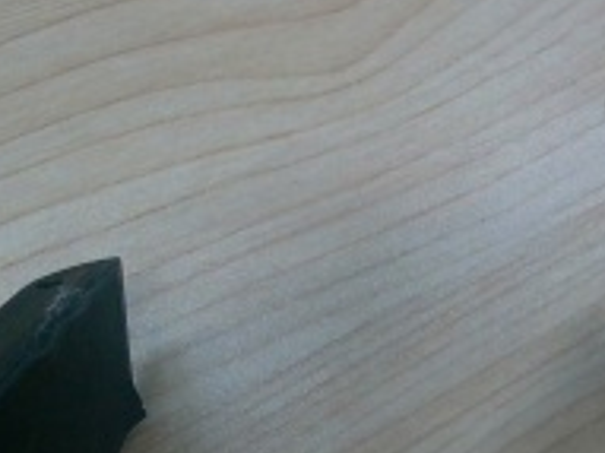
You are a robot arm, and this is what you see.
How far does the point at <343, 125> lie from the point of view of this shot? 12.7 centimeters
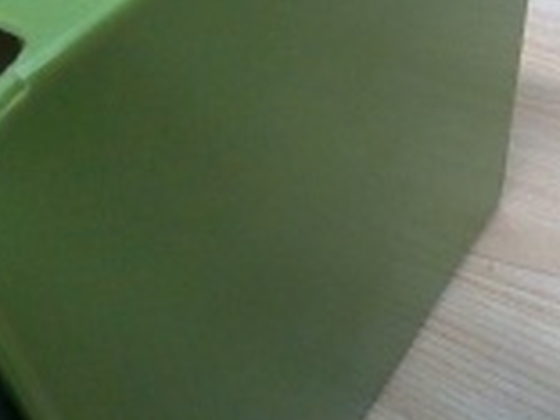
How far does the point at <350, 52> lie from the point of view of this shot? 10.8 centimeters
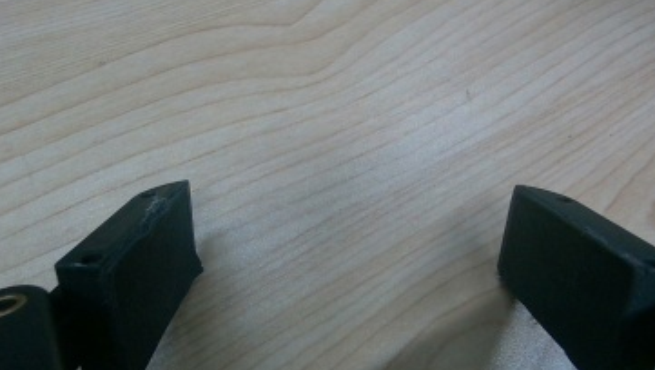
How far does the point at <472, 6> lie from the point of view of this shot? 15.1 centimeters
